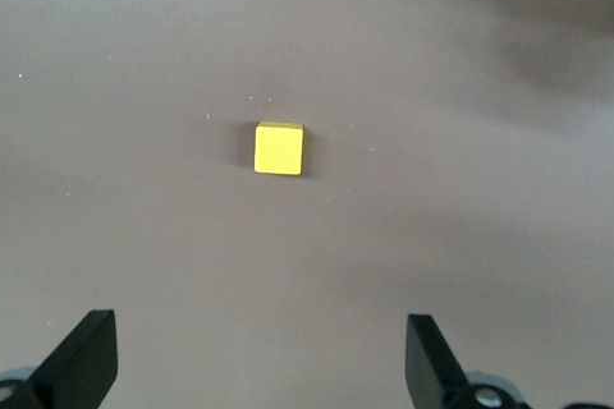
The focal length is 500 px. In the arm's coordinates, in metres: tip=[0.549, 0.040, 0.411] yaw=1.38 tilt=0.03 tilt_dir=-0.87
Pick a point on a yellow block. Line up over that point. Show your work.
Yellow block: pixel (279, 141)
Going straight down, the gripper lands at: (291, 154)
Gap right in the image ≈ -0.013 m
Gap up in the image ≈ 0.015 m
Image right, in the arm's axes = (cos(yaw), sin(yaw)) = (cos(1.38), sin(1.38)) = (0.190, 0.982)
Image up, in the arm's axes = (-sin(yaw), cos(yaw)) = (-0.982, 0.190)
Move = gap right × image right + gap up × image up = -0.013 × (0.190, 0.982) + 0.015 × (-0.982, 0.190) = (-0.017, -0.010) m
New position = tip + move = (0.549, 0.040) + (-0.017, -0.010) = (0.532, 0.030) m
Distance to move = √((-0.017)² + (-0.010)²) = 0.01972 m
Lined up already (within 0.02 m)? 0.01972 < 0.02, so yes
